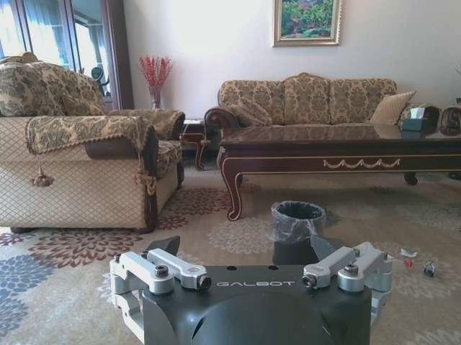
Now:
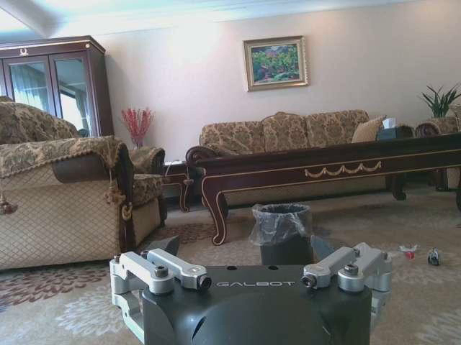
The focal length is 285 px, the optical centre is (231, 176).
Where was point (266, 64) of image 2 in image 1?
[297, 17]
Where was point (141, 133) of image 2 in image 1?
[159, 83]
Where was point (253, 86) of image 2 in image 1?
[280, 41]
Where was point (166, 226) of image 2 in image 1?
[183, 188]
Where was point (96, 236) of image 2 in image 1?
[124, 208]
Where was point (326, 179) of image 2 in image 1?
[344, 170]
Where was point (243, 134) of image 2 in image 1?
[264, 94]
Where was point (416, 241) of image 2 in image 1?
[417, 244]
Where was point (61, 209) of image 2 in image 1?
[92, 181]
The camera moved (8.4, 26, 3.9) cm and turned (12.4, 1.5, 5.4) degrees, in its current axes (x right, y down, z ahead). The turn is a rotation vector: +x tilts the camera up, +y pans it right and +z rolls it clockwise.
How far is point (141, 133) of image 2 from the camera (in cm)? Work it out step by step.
Same point in image 1: (159, 83)
Lens distortion: small
Without the rotation = (159, 83) rotated by (-12.4, -1.5, -5.4) degrees = (149, 154)
Parallax in y = 154 - 133 = 21 px
Pixels from centre = 154 - 176 = -22 px
Depth = (focal length * move down - pixels from centre * move ahead) / parallax = (285 * 26 - (-22) * 3.9) / 21 = (7410 - (-85.8)) / 21 = 7495.8 / 21 = 356.9 cm
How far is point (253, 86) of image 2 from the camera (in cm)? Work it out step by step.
Same point in image 1: (280, 41)
Lens distortion: small
Without the rotation = (280, 41) rotated by (-12.4, -1.5, -5.4) degrees = (260, 107)
Parallax in y = 107 - 86 = 21 px
Pixels from centre = 107 - 176 = -69 px
Depth = (focal length * move down - pixels from centre * move ahead) / parallax = (285 * 26 - (-69) * 3.9) / 21 = (7410 - (-269.1)) / 21 = 7679.1 / 21 = 365.7 cm
